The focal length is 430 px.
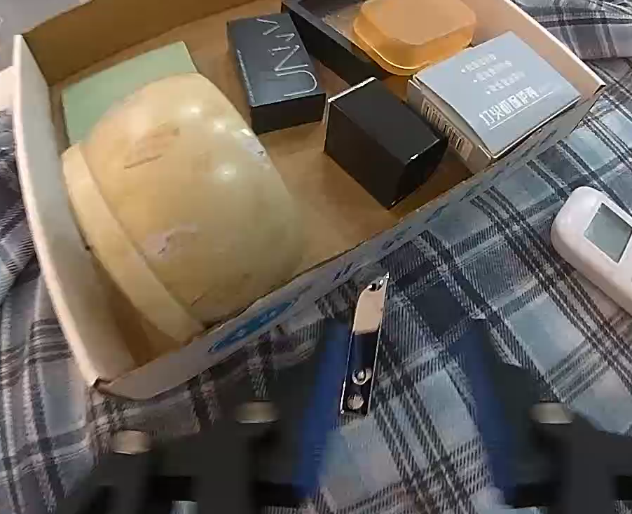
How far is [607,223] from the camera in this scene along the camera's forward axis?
0.151 m

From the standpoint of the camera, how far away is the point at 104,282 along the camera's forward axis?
5.92 inches

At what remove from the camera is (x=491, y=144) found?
0.141 meters

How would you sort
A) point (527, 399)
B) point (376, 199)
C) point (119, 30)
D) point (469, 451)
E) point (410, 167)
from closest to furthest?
point (527, 399)
point (469, 451)
point (410, 167)
point (376, 199)
point (119, 30)

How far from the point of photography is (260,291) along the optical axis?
0.367 feet

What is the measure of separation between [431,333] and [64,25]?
22.6cm

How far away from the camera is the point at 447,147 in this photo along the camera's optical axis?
0.159m

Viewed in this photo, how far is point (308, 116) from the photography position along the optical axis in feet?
0.603

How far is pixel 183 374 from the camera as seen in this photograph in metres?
0.127

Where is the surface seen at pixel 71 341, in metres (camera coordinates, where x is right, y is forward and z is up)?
(-0.067, 0.102, -0.023)

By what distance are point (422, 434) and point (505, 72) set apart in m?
0.144

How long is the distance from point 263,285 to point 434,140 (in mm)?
85

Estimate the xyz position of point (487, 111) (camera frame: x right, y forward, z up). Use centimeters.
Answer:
(6.3, 14.5, 5.4)

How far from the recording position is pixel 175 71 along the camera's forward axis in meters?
0.188

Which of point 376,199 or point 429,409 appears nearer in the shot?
point 429,409

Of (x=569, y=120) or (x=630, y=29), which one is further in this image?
(x=630, y=29)

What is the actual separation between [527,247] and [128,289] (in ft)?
0.491

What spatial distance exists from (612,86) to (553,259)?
0.164 m

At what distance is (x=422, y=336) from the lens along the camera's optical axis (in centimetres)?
14.6

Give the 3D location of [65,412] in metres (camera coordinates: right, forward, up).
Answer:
(-0.093, 0.129, -0.056)

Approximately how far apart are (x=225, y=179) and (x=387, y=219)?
0.285 feet

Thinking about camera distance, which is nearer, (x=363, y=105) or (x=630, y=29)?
(x=363, y=105)

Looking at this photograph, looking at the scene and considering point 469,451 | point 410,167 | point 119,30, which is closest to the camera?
point 469,451
